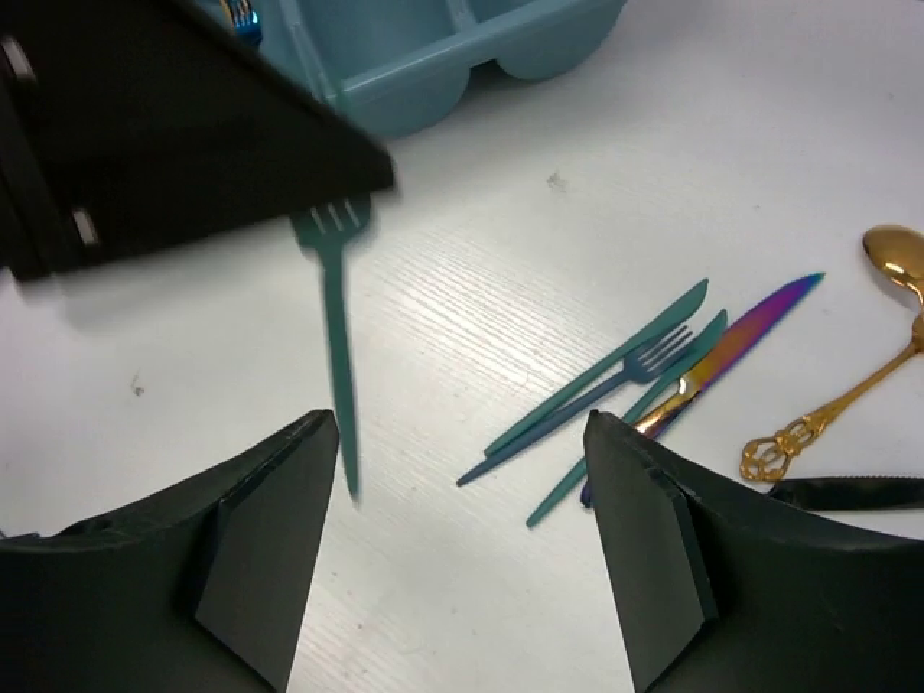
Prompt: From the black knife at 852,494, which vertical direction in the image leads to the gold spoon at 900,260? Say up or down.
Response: up

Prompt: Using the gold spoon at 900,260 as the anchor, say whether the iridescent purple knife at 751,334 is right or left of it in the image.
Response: left

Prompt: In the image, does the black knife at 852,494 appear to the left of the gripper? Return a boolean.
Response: false

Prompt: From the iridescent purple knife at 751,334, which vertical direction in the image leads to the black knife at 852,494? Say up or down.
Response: down

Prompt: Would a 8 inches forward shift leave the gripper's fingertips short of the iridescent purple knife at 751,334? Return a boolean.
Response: false

